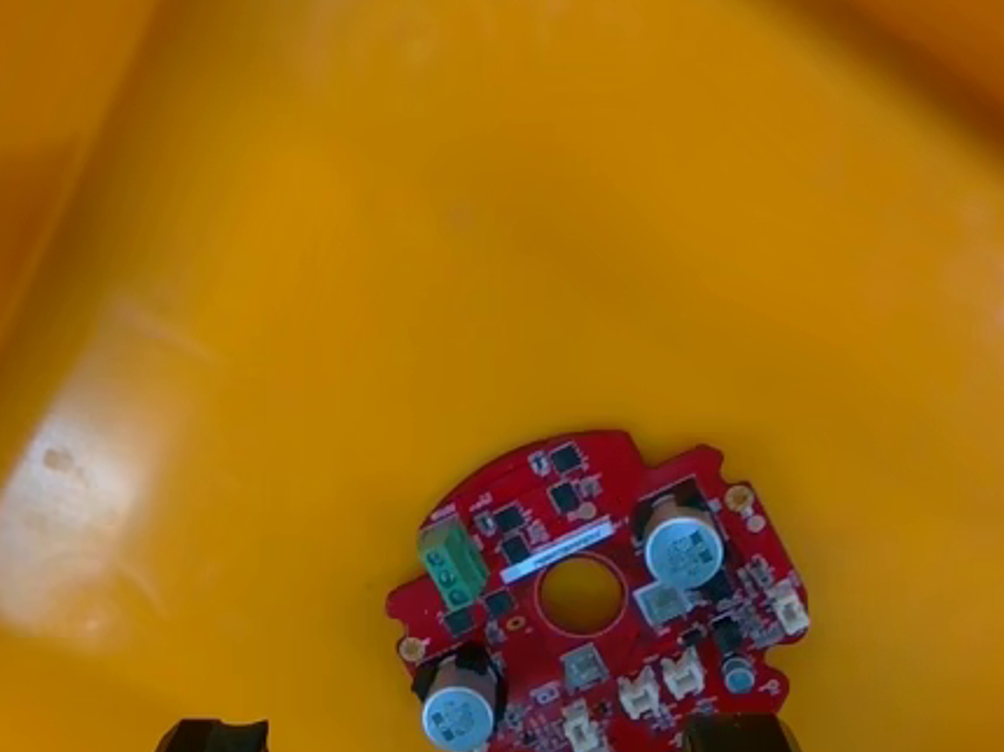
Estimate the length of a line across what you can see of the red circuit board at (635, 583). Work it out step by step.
True size ≈ 7.3 cm
Edge pixels: (506, 683), (753, 492)
Size in the image = √((753 - 506)² + (683 - 492)²) = 312 px
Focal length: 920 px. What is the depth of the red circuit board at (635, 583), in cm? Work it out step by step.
Distance from the camera = focal length · true size / size in the image = 920 · 7.3 / 312 = 21.5 cm
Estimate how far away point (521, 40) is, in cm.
18.0
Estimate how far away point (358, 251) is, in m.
0.19
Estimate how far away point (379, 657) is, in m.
0.23
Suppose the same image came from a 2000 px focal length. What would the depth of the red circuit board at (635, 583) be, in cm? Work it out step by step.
Distance from the camera = focal length · true size / size in the image = 2000 · 7.3 / 312 = 46.8 cm
